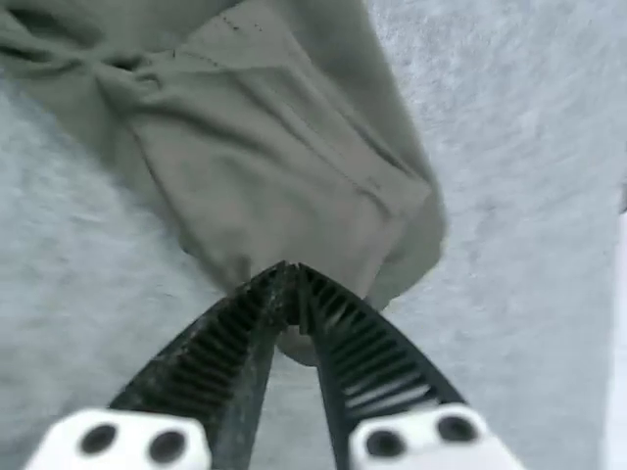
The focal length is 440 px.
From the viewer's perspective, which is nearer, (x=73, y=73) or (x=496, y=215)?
(x=73, y=73)

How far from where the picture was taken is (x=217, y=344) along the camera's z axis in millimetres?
99

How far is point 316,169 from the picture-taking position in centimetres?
19.0

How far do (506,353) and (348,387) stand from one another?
0.291 metres

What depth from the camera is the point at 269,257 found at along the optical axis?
187 millimetres

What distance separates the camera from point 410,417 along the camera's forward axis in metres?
0.077

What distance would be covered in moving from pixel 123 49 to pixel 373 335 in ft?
0.417

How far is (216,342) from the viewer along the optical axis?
0.327 feet

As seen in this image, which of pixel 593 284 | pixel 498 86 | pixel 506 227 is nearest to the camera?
pixel 498 86

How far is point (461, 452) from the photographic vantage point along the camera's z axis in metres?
0.072

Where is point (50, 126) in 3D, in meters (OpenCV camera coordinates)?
(-0.088, -0.034, 0.152)

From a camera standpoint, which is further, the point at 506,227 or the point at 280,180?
the point at 506,227

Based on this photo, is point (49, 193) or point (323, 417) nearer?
point (49, 193)

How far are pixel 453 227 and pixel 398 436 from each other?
8.17 inches

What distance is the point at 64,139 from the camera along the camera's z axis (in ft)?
0.508

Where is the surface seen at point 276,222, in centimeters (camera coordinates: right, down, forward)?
(-1.3, -0.2, 18.7)

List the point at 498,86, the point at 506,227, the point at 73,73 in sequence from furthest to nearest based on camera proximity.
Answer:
the point at 506,227
the point at 498,86
the point at 73,73

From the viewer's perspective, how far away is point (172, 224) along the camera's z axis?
0.580 feet

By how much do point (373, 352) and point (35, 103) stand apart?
0.443 ft

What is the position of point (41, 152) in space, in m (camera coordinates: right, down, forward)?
(-0.091, -0.026, 0.153)

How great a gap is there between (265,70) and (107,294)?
108 millimetres

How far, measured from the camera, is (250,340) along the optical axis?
0.103 meters

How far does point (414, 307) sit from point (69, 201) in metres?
0.195
